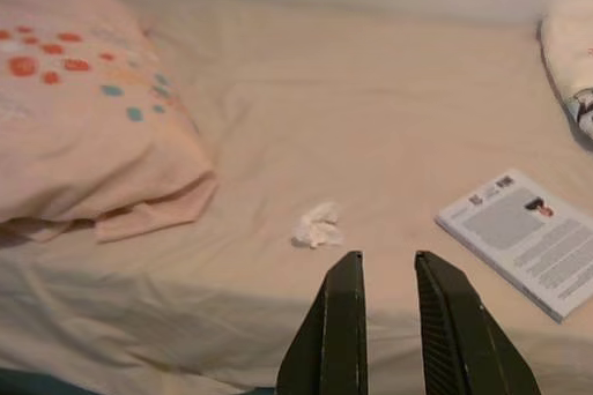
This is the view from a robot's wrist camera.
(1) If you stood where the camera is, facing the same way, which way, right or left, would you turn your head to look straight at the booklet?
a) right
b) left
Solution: a
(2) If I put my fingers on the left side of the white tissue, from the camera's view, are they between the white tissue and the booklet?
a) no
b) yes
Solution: a
